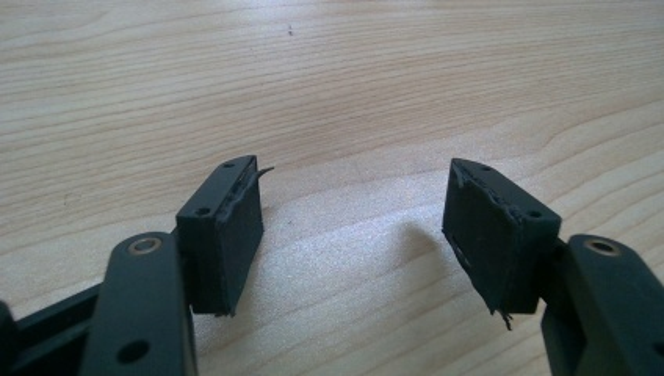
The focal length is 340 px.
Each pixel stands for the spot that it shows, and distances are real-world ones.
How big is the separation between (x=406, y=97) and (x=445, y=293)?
3.08 inches

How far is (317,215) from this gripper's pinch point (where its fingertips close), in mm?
17

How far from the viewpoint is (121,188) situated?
0.11 metres

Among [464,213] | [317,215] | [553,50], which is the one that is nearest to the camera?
[464,213]

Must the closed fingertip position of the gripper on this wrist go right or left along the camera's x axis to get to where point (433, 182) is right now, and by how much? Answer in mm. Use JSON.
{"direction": "right", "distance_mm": 31}

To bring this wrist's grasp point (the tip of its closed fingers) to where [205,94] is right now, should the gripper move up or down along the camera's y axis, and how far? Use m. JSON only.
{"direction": "up", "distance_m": 0.031}

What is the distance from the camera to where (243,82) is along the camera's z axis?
0.13 meters

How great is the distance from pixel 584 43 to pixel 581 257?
16.4cm

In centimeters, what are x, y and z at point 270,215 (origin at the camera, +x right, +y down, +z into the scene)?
(-2.0, 0.9, 10.8)

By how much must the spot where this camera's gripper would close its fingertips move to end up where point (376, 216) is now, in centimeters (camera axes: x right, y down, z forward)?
(1.0, 1.4, 0.5)

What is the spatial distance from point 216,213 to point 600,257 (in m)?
0.07

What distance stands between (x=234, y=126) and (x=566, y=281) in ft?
0.35

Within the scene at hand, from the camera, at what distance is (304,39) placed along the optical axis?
5.85 inches

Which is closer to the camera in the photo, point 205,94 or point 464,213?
point 464,213

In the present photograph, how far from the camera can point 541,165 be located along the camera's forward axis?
0.430 ft

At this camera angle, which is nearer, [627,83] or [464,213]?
[464,213]

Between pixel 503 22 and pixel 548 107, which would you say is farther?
pixel 503 22

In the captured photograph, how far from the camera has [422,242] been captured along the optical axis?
110mm

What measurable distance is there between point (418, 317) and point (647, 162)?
0.12m

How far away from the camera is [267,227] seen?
0.348 ft

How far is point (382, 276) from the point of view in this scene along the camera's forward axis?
0.338 feet

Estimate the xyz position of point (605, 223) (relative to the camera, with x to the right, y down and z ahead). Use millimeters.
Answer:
(99, 13, 122)

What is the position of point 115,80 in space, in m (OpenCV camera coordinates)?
(-0.081, -0.040, 0.126)

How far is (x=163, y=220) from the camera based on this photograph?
10.3cm

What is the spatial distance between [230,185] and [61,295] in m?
0.06

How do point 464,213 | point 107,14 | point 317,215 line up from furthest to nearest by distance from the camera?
point 107,14
point 317,215
point 464,213

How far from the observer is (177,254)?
0.214 ft
